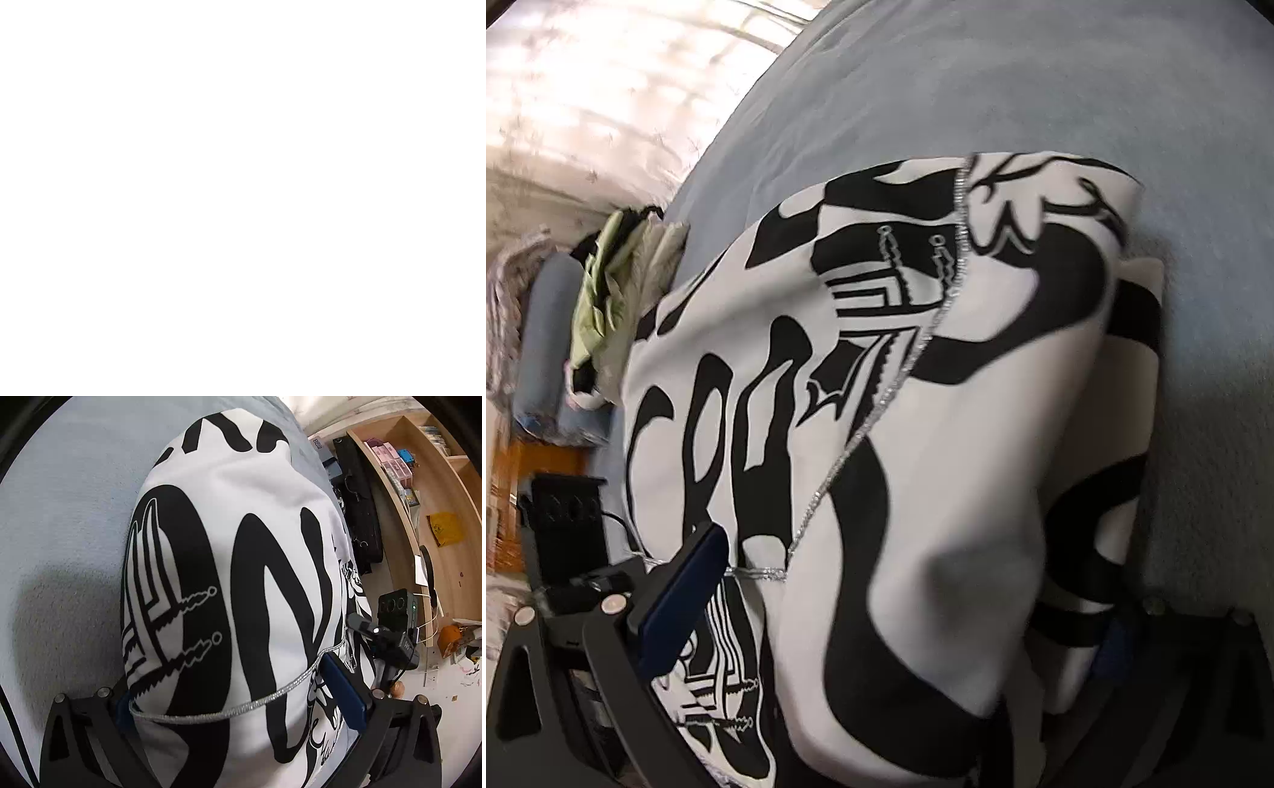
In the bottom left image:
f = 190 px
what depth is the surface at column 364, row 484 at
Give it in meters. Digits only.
0.632

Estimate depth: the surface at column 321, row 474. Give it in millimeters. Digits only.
488

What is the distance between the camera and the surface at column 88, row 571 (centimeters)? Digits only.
8.4

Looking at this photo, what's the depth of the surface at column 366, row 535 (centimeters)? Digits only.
70.7

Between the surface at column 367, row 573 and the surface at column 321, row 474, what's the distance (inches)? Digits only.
26.6

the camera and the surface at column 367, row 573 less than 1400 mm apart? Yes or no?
Yes.

